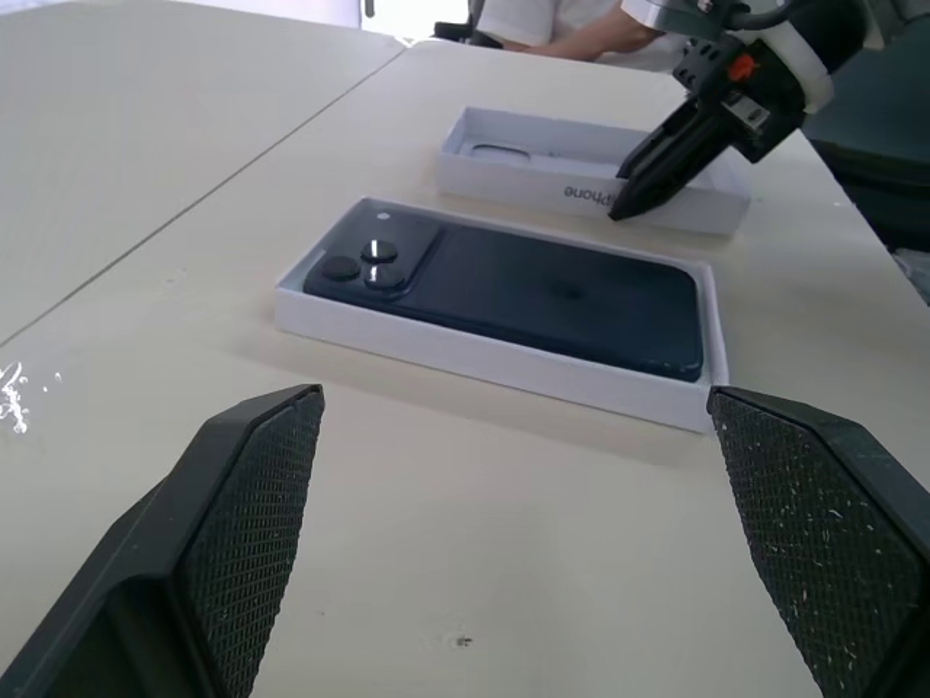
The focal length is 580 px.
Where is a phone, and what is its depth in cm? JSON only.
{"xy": [395, 255], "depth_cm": 25.0}
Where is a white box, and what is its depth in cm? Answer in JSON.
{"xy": [666, 400], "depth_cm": 21.0}
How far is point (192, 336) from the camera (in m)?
0.232
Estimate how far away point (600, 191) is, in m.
0.345
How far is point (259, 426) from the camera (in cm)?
7.6
